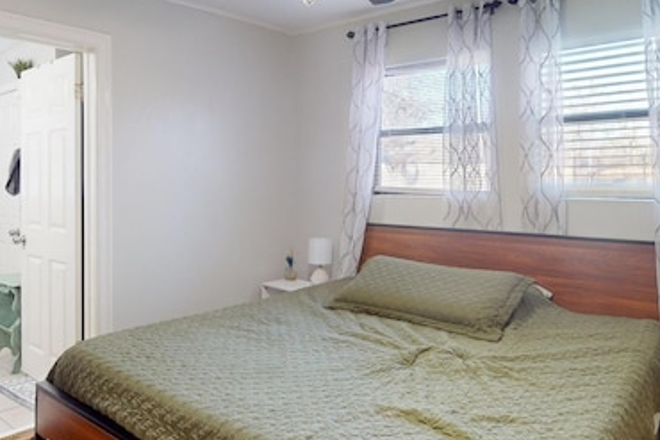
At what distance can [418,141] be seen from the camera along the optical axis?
352 centimetres

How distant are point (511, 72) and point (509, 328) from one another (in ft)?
4.93

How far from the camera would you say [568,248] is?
279 centimetres

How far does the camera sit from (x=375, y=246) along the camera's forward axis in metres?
3.65

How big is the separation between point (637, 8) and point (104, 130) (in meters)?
2.98

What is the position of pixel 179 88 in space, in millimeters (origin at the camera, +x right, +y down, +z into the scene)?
(-966, -862, 3482)

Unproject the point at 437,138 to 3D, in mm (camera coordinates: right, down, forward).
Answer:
(713, -542, 3415)

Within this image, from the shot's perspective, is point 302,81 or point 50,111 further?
point 302,81

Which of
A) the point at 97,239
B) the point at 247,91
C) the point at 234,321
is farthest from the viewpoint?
the point at 247,91

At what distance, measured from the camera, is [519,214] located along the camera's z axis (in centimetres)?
301

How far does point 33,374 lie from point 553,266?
3437 mm

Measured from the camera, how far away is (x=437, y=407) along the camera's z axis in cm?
167

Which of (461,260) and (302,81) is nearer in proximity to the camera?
(461,260)

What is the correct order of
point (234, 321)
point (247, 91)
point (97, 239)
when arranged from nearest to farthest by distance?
point (234, 321) < point (97, 239) < point (247, 91)

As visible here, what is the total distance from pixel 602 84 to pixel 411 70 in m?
1.26

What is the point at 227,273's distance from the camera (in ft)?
12.7

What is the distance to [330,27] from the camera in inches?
155

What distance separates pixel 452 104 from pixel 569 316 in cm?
141

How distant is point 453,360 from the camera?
6.87ft

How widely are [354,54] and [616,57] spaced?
5.70ft

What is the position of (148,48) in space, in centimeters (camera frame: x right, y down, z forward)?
(-111, -106, 332)

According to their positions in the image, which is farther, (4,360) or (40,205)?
(4,360)

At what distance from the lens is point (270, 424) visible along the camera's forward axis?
1.57m
